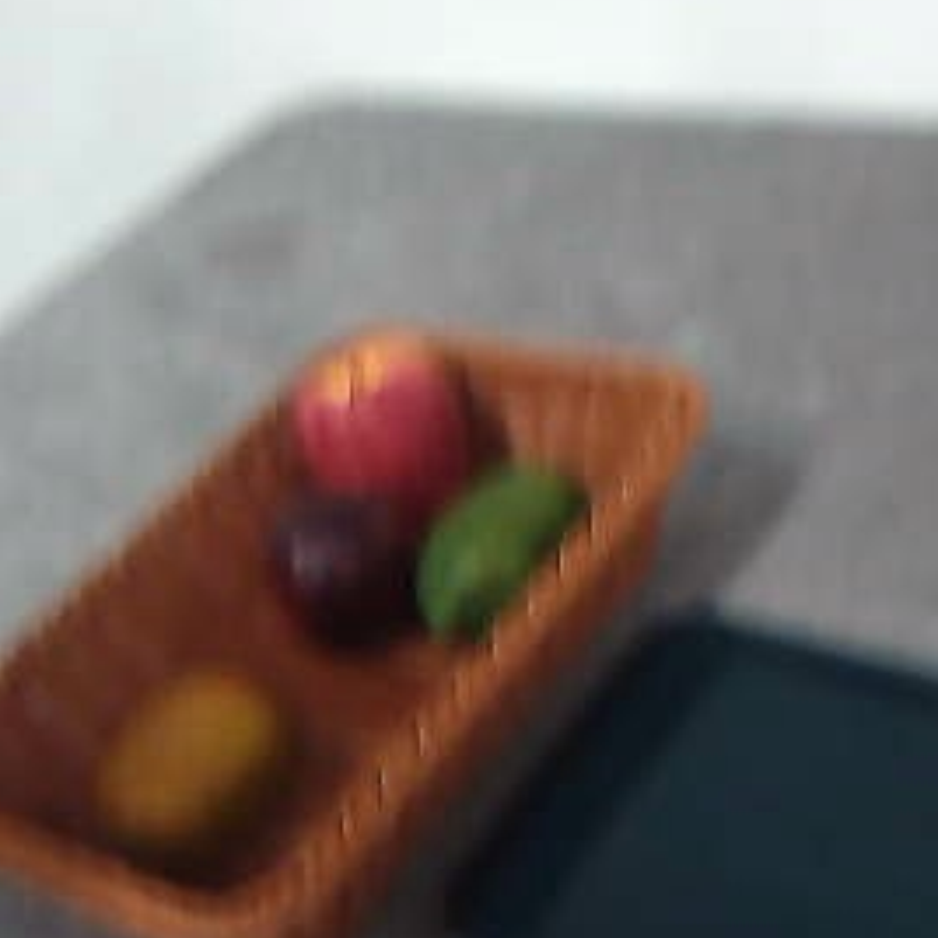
Query: Where would you grab the brown woven basket at pixel (313, 862), its right or left side, to pull it in toward the middle of the image?
Result: right
Query: If the robot grabbed at the view's centre and missed the small orange-brown fruit at pixel (194, 757), which way should the next attempt move, right or left?
Result: left
